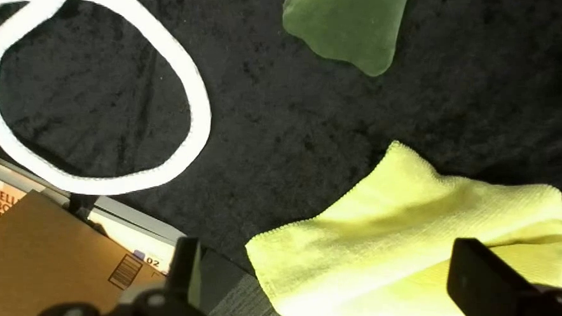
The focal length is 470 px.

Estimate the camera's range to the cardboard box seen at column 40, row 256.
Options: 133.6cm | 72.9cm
72.9cm
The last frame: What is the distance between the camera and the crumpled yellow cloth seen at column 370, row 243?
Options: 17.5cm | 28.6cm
28.6cm
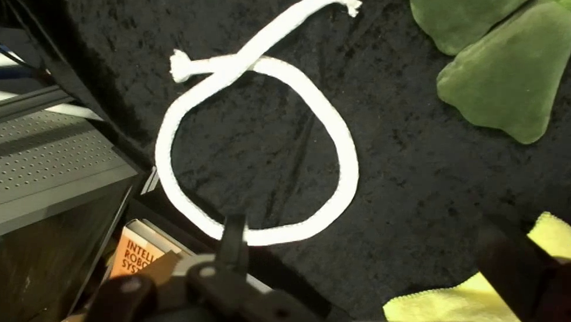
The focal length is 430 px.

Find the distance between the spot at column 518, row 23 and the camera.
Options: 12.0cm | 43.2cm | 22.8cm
22.8cm
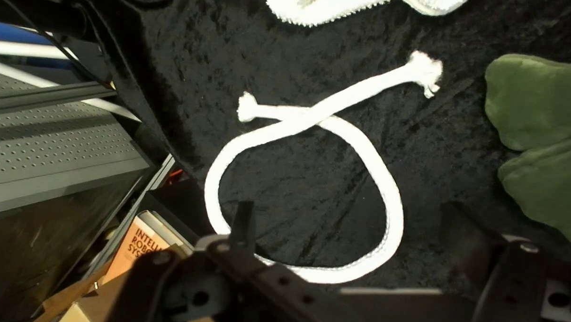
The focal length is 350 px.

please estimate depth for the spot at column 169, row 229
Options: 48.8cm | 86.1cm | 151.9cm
86.1cm
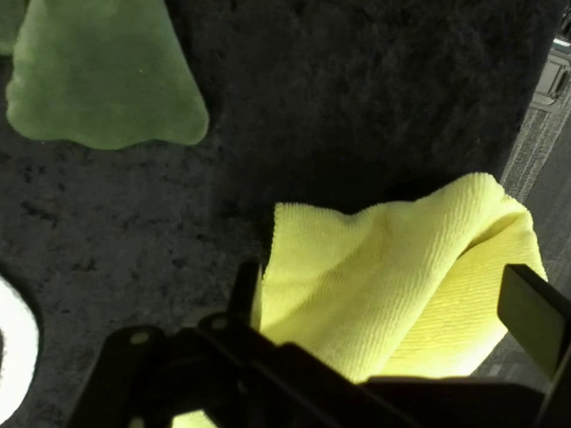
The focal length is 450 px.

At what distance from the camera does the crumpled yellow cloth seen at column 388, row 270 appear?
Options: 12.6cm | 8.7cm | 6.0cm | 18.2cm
18.2cm
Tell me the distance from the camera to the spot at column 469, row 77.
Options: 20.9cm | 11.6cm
20.9cm
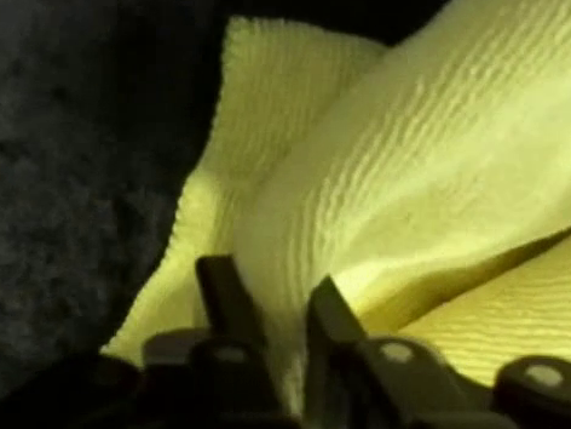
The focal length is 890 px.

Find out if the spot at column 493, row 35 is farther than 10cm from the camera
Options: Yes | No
Yes
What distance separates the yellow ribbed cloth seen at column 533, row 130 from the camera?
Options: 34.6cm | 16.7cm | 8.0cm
16.7cm
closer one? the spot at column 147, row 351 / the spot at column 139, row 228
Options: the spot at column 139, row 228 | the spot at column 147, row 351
the spot at column 147, row 351
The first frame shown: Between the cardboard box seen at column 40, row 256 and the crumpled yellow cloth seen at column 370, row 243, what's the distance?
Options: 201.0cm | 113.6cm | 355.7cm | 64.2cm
64.2cm
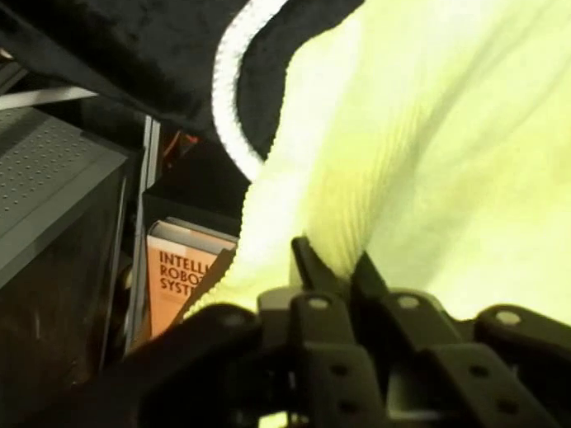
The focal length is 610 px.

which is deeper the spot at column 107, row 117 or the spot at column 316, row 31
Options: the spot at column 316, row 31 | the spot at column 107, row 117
the spot at column 107, row 117
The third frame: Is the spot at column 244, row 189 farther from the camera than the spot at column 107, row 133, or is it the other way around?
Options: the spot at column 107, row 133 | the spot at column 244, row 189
the spot at column 107, row 133
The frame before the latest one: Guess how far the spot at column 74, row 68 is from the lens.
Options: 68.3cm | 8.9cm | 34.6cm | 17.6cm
17.6cm
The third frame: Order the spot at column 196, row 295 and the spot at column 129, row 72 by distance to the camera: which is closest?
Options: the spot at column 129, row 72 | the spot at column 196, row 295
the spot at column 196, row 295
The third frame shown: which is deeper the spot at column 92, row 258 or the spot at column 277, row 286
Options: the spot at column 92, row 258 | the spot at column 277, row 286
the spot at column 92, row 258
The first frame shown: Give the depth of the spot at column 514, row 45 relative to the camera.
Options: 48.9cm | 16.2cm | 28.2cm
28.2cm
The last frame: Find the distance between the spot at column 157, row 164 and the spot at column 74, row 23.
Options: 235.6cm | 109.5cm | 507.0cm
109.5cm
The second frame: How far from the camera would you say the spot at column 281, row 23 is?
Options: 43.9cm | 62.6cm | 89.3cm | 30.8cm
30.8cm
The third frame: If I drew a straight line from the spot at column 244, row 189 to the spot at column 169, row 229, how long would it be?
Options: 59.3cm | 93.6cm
59.3cm
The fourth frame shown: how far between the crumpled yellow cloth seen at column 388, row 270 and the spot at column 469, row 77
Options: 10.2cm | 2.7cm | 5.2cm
10.2cm
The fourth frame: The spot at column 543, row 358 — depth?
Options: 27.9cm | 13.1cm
13.1cm
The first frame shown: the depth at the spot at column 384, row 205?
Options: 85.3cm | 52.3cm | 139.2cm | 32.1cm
32.1cm
